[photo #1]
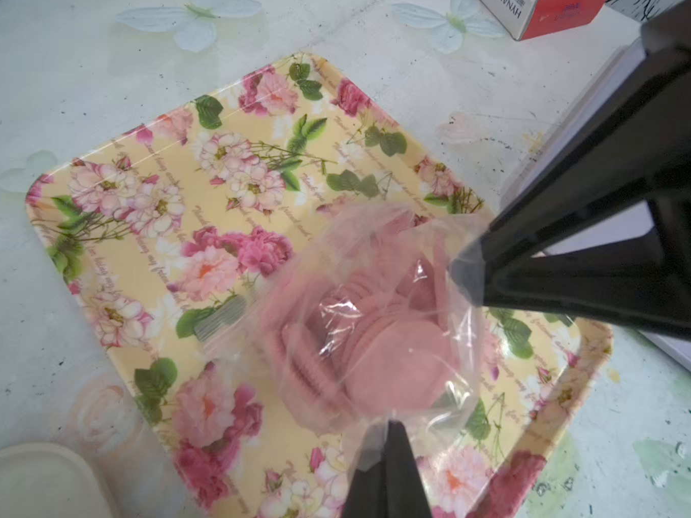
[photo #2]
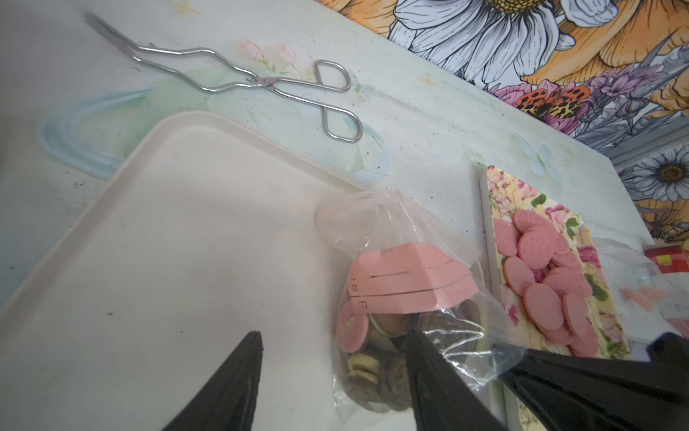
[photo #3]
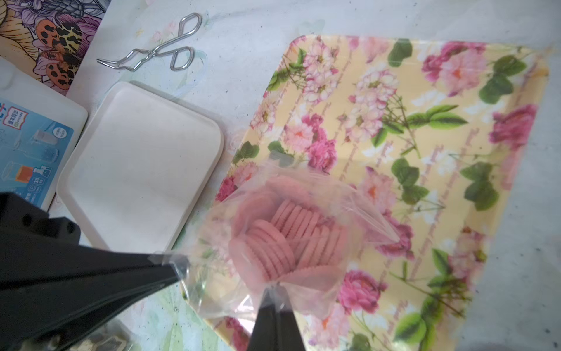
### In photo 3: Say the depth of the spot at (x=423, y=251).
around 148 millimetres

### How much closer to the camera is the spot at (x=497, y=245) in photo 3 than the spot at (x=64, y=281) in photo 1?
79 millimetres

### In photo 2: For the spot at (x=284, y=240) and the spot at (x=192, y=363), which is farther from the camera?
the spot at (x=284, y=240)

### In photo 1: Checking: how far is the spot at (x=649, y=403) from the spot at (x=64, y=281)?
around 344 millimetres

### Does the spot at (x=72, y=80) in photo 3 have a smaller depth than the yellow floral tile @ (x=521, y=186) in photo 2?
no

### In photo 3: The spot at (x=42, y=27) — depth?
around 456 millimetres

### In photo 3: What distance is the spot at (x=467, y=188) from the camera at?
around 148 millimetres

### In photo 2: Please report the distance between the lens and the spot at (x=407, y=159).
around 284 millimetres

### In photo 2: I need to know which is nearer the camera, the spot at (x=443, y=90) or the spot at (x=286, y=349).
the spot at (x=286, y=349)

